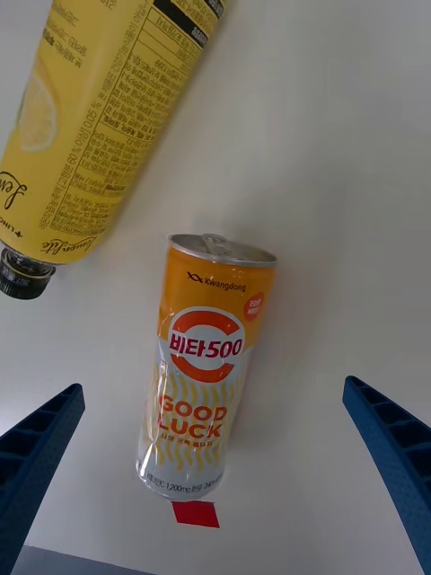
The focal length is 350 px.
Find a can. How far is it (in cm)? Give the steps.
Pixel: (205, 364)
Edge pixels: (156, 361), (244, 378)
Span in the image = √((244 − 156)² + (378 − 361)²) = 90 px
True span ≈ 4.3 cm
Distance from the camera = focal length × true span ÷ span in the image = 350 × 4.3 ÷ 90 = 16.7 cm
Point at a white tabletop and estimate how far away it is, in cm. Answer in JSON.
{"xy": [341, 180], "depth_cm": 16.4}
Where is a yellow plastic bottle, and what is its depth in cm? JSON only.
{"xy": [99, 117], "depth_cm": 15.4}
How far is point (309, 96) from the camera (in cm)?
16.4
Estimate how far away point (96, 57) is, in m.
0.142
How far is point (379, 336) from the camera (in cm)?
16.9
